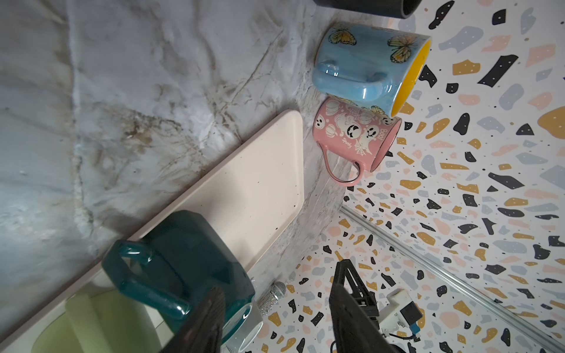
Would the pink ghost-print mug at <354, 131> need a longer hook than the handle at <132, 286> to pull it in to the camera? -> yes
Suppose the camera were aimed squarely at the handle. Which way, left or right, should it pan to center the blue butterfly mug at <369, 63>? -> right
If the gripper shifted slightly left, as seen from its camera, would its distance to the pink ghost-print mug at <354, 131> become larger or smaller? -> larger
Suppose this picture is shown in an ordinary, unmirrored preview. Does the handle appear on the left or right side of the pink ghost-print mug at <354, 131>? -> left
Treating the picture as a map oriented with north at the top, which is further south: the handle or the pink ghost-print mug at <354, 131>? -> the handle
Subtracting the camera distance of the blue butterfly mug at <369, 63> from that of the handle, is the result positive or negative? -> negative
